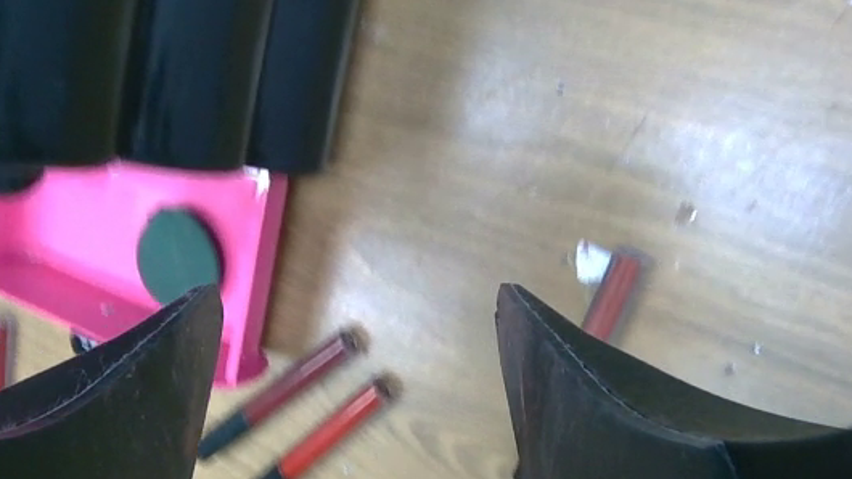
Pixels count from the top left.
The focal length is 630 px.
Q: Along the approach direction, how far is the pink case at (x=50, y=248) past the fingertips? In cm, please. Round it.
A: In the pointing direction, the distance still to close between the jaws and the pink case at (x=50, y=248) is 13 cm.
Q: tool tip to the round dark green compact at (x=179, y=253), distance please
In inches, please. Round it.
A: The gap from the gripper tips to the round dark green compact at (x=179, y=253) is around 7 in.
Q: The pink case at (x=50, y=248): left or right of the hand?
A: Relative to the gripper, the pink case at (x=50, y=248) is on the left.
